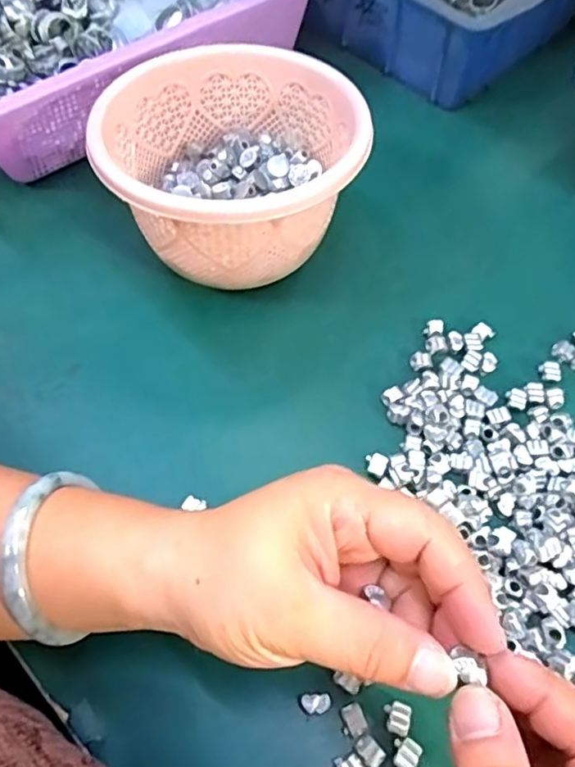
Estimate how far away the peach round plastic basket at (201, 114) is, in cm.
36.9
